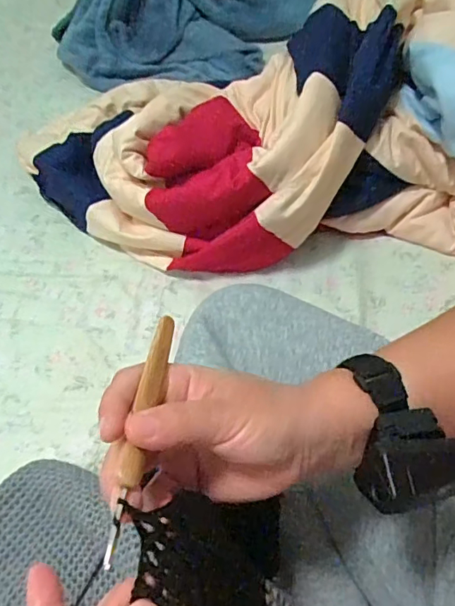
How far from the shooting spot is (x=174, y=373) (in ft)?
0.941

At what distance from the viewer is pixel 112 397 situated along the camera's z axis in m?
0.253

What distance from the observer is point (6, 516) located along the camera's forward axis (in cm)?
49.7

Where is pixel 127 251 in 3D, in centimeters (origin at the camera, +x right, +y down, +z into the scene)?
(-13.3, -6.9, 69.5)

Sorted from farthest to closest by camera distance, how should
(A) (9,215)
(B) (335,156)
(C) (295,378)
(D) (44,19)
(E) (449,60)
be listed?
1. (D) (44,19)
2. (A) (9,215)
3. (B) (335,156)
4. (E) (449,60)
5. (C) (295,378)

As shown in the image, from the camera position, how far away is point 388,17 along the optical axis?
23.10 inches

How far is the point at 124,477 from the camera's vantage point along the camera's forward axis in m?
0.239

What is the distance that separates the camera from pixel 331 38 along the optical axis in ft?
2.046

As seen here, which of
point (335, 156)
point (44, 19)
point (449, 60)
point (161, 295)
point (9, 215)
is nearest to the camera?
point (449, 60)

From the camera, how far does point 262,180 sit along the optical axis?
559mm

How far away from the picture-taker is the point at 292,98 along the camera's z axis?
0.624 metres

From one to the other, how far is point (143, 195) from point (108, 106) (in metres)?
0.265

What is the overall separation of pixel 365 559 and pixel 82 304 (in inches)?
17.28

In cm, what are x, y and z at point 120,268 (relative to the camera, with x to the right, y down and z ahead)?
(-14.3, -4.6, 69.5)

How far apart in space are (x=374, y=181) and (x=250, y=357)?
323 millimetres

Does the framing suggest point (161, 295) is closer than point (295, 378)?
No

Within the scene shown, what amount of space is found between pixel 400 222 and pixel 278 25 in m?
0.522

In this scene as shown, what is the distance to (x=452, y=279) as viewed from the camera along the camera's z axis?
644 mm

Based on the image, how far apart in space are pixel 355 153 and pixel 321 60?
0.408 feet

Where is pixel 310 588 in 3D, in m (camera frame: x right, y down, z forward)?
(0.067, 0.230, 0.419)

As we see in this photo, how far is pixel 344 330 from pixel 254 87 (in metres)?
0.355

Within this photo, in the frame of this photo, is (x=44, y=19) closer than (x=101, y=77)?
No
